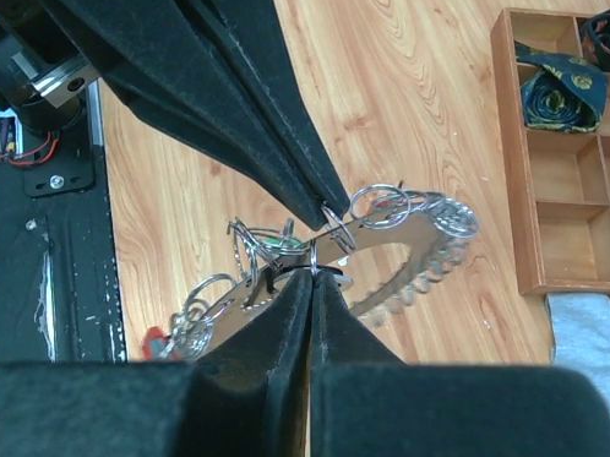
The breadth of the cloth at (565,97) is about 8.9cm.
The distance between the lens and the cloth at (565,97) is 54.4cm.
The cloth at (565,97) and the tray at (567,179) are 9.4cm apart.
The tray lies at roughly 54.9cm from the camera.
